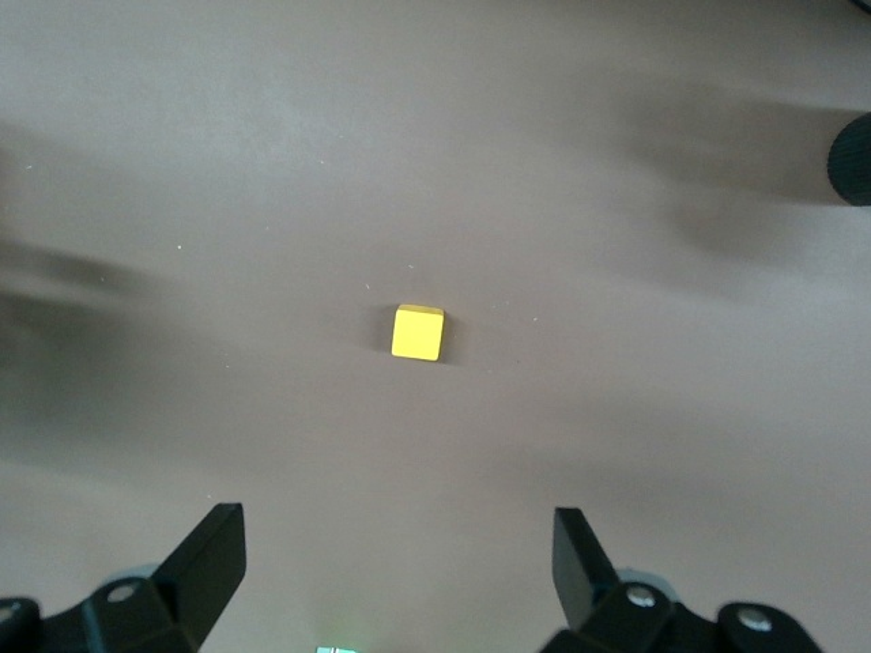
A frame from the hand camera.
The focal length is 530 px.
Input: 1.9 centimetres wide hole, the yellow block pass or not
Write 1 for yes and 0 for no.
Output: 0
